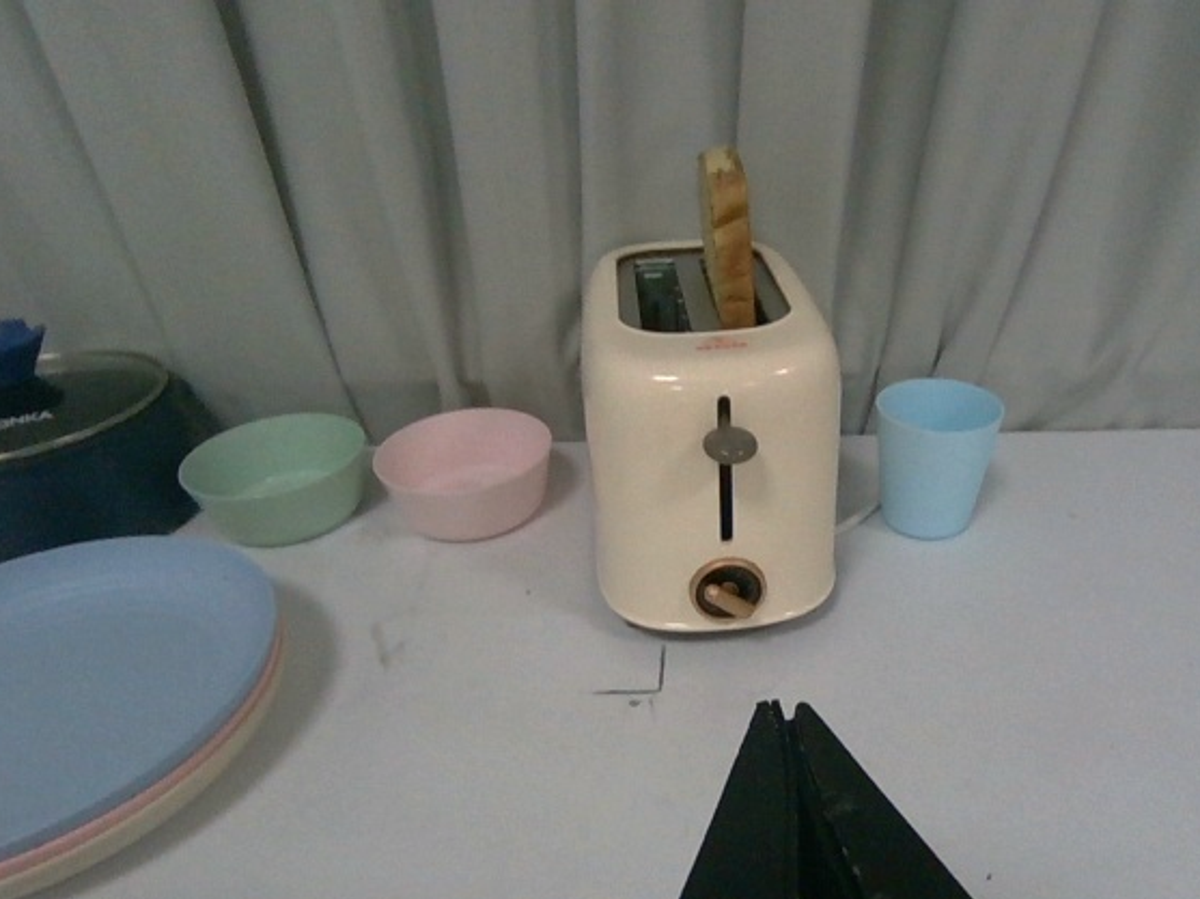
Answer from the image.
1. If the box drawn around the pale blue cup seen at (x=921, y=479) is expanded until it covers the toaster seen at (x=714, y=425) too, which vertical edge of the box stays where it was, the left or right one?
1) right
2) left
1)
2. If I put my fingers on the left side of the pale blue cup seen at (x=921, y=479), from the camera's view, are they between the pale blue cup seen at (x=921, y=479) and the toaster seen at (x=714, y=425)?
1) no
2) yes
2)
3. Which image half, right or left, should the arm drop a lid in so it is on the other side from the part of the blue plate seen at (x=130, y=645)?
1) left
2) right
2)
